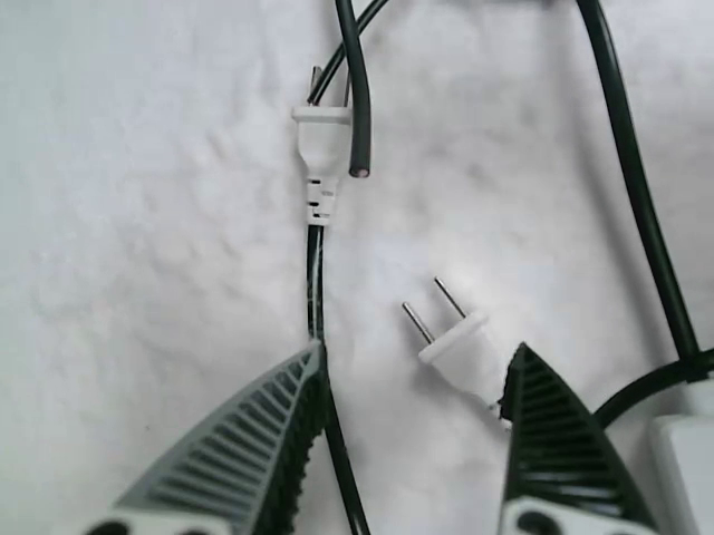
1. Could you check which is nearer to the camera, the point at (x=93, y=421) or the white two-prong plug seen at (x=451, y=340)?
It's the white two-prong plug seen at (x=451, y=340).
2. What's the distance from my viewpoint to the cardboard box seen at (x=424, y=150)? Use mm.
I can't tell, because I don't see any cardboard box.
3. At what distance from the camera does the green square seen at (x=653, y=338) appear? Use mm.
I can't answer that: there isn't a green square in the photo.
